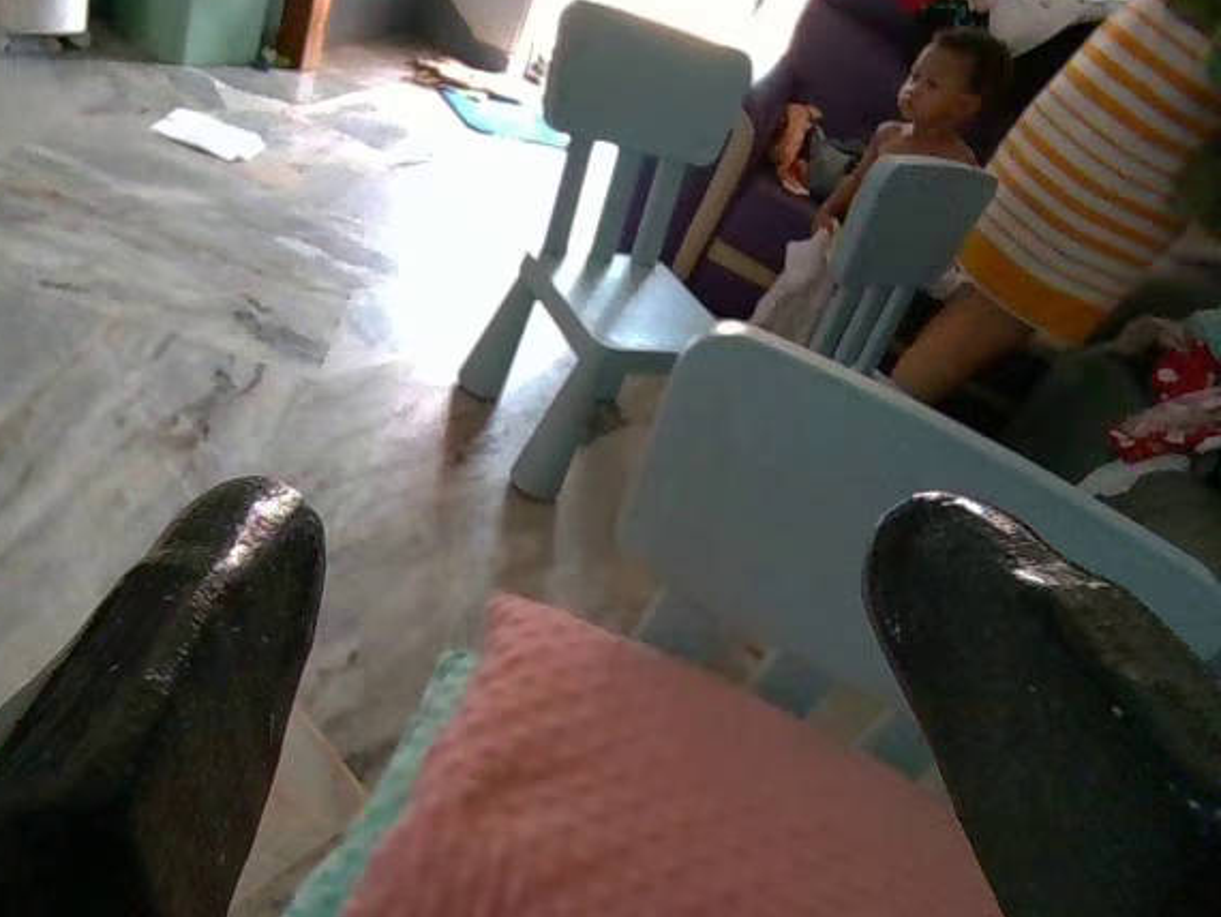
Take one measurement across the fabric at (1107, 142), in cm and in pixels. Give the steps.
Physical span ≈ 25.7 cm
Edge pixels: (1043, 92), (1170, 193)
Span in pixels = sqrt((1170 - 1043)^2 + (193 - 92)^2) = 162 px
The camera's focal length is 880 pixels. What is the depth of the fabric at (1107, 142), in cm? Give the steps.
Depth = focal length * physical span / span in pixels = 880 * 25.7 / 162 = 139.6 cm
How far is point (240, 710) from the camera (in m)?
0.076
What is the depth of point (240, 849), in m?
0.080
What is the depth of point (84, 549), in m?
1.018
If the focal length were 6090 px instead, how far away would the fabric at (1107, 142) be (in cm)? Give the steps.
Depth = focal length * physical span / span in pixels = 6090 * 25.7 / 162 = 966.1 cm
